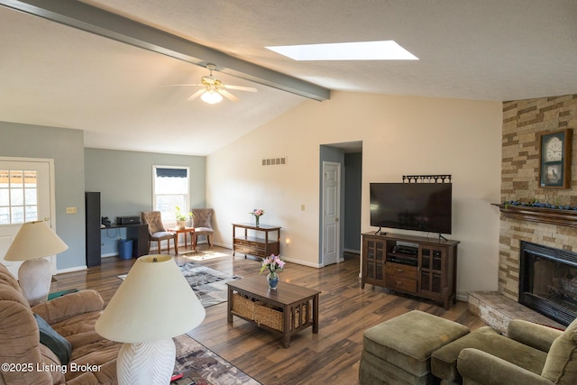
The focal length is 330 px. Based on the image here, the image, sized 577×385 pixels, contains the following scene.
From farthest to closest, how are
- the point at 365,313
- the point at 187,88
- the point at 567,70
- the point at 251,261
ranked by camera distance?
the point at 251,261 > the point at 187,88 > the point at 365,313 > the point at 567,70

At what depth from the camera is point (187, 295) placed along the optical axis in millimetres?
1498

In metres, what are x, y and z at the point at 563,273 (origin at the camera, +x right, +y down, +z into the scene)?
(2.93, 0.87, 3.48)

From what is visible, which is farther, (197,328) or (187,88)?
(187,88)

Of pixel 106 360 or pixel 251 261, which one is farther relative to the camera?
pixel 251 261

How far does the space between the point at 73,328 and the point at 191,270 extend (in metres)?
3.48

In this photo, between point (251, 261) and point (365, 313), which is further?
point (251, 261)

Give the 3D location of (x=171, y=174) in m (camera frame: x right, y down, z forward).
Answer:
(-2.99, -0.46, 8.34)

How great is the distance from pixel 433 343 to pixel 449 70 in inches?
92.6

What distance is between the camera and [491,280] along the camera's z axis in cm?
436

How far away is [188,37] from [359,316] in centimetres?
385

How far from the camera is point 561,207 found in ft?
10.7

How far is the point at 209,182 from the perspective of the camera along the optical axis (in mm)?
8828

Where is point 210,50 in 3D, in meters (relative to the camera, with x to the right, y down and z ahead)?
(-0.95, -1.72, 3.97)

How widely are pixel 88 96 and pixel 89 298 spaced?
10.5 ft

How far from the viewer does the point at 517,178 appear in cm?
399

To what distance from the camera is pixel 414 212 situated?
15.4 feet

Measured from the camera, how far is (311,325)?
11.8 feet

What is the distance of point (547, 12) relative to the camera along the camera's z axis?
166 centimetres

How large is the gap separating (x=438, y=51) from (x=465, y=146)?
243cm

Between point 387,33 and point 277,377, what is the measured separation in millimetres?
2836

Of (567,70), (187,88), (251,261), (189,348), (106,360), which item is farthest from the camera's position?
(251,261)

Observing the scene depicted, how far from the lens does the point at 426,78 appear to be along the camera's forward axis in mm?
3449
